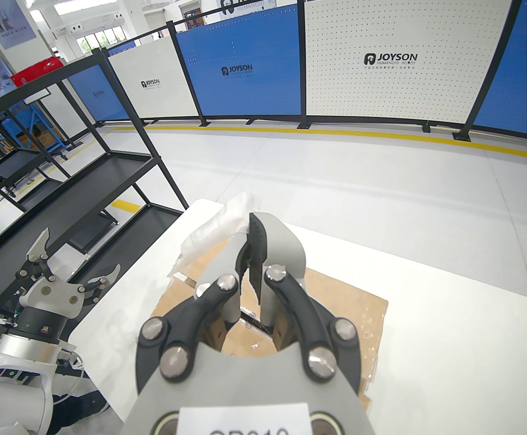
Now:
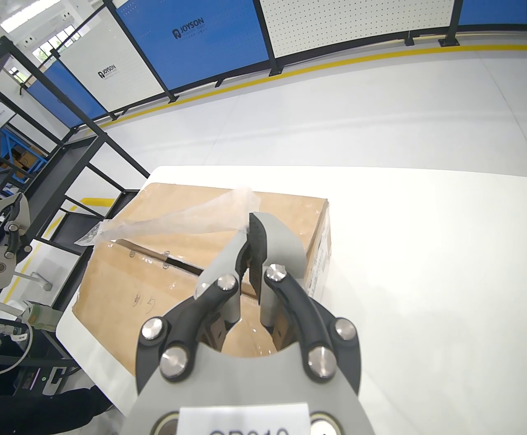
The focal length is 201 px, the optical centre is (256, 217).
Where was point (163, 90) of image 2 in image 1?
[197, 114]
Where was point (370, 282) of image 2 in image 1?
[395, 369]
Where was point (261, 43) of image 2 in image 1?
[297, 100]
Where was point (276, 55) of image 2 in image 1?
[307, 113]
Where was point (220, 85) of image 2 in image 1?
[251, 123]
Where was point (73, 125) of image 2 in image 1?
[100, 119]
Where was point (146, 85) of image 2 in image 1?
[182, 105]
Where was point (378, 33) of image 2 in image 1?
[401, 116]
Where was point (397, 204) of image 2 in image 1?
[422, 301]
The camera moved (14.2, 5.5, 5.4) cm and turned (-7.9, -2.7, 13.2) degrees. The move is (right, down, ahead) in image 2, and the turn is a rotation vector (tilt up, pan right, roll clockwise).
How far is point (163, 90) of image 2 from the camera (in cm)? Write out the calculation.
In image 1: (197, 114)
Lens distortion: too large to triangulate
Depth by eye ~ 236.9 cm
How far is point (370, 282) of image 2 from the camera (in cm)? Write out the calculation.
In image 1: (395, 369)
Lens distortion: too large to triangulate
Depth by eye ~ 30.7 cm
